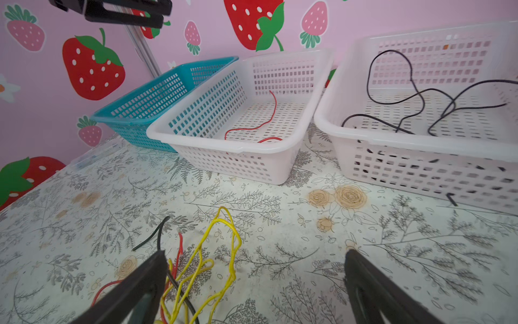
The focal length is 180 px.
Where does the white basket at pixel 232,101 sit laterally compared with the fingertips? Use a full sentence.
The off-center distance of the white basket at pixel 232,101 from the gripper centerline is 55 mm to the left.
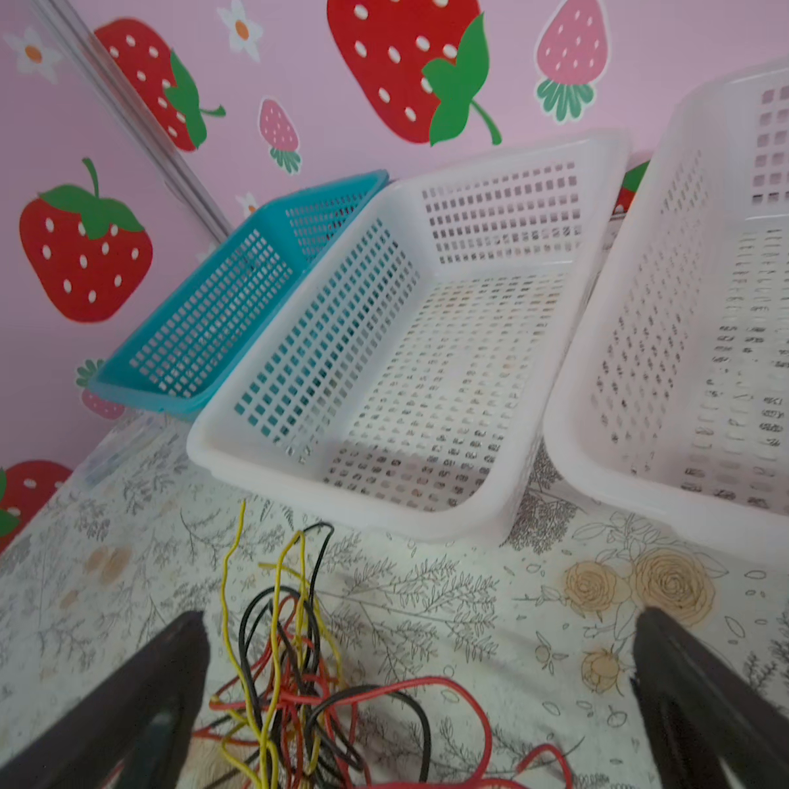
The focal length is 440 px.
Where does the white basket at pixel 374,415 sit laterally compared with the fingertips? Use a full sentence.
The off-center distance of the white basket at pixel 374,415 from the gripper centerline is 40 mm to the left.
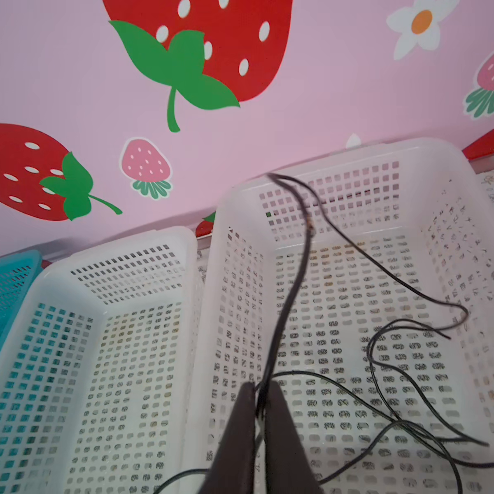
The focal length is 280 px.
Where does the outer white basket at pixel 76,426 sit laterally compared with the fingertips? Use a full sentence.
The off-center distance of the outer white basket at pixel 76,426 from the gripper centerline is 240 mm to the left.
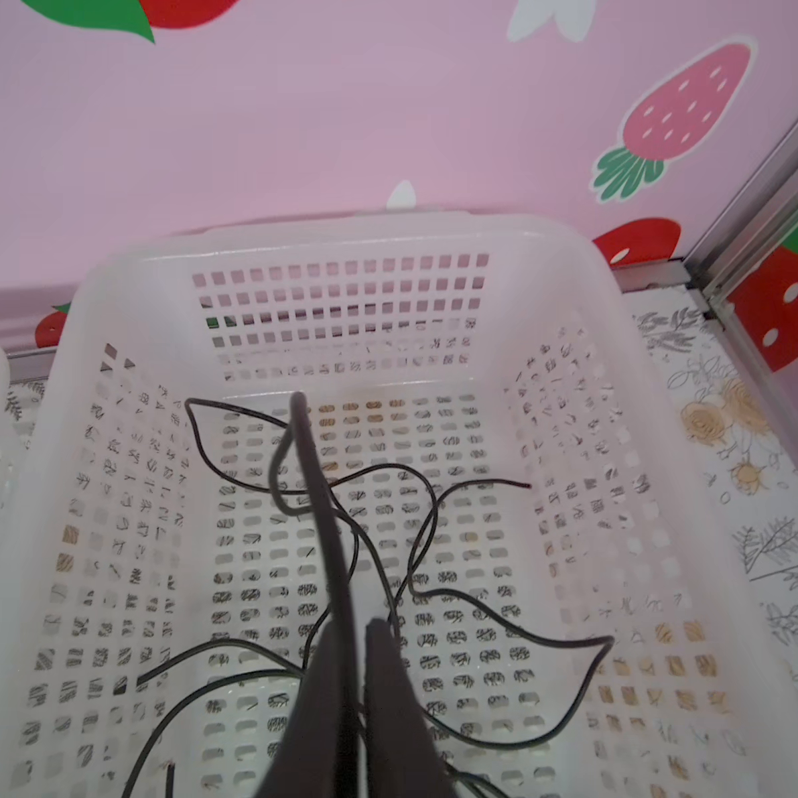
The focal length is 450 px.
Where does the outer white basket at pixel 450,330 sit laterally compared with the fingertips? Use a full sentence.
The off-center distance of the outer white basket at pixel 450,330 from the gripper centerline is 63 mm to the right.
